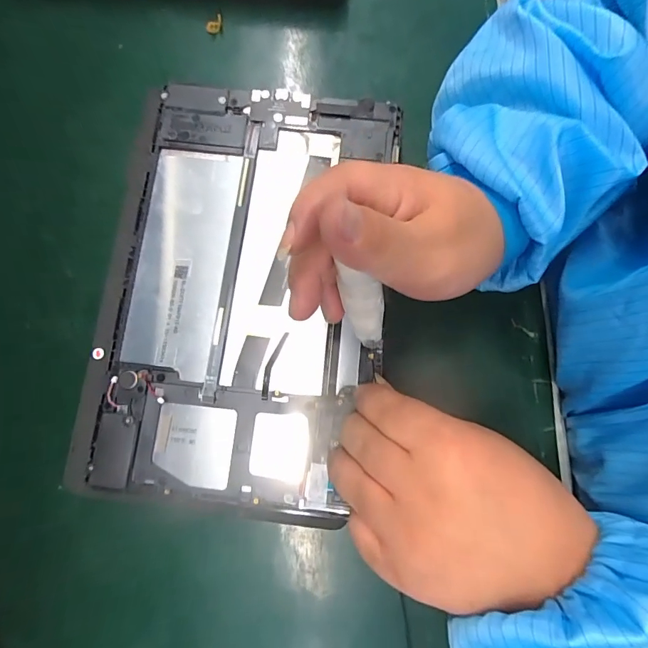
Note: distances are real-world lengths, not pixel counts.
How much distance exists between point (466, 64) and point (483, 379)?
17.9 cm

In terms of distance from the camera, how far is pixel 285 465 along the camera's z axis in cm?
22.0

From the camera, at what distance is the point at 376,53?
0.30 metres

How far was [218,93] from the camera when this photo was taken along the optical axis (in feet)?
0.84

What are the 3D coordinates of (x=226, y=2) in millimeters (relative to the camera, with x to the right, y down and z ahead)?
(-68, -226, 294)

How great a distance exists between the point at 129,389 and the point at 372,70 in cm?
26.3

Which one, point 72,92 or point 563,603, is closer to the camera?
point 563,603

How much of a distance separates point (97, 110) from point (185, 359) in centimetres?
18.9

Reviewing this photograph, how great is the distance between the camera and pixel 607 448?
0.704 ft

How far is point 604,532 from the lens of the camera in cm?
16.3

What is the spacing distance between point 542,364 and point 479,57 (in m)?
0.17

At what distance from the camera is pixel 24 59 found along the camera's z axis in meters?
0.30

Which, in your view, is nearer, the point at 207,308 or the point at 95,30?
the point at 207,308

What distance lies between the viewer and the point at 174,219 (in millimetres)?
247

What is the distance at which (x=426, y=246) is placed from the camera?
164 millimetres

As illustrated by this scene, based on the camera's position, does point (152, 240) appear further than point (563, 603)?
Yes

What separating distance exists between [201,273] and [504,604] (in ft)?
0.69

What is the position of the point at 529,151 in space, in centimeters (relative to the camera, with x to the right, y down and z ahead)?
(9.2, -7.8, 18.8)

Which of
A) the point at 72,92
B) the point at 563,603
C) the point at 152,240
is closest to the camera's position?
the point at 563,603

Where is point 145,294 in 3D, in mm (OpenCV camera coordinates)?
(-102, -17, 238)

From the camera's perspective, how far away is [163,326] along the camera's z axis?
0.24 m

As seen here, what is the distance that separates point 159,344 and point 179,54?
0.21m

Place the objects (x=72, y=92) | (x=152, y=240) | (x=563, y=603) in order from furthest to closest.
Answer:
(x=72, y=92) > (x=152, y=240) > (x=563, y=603)
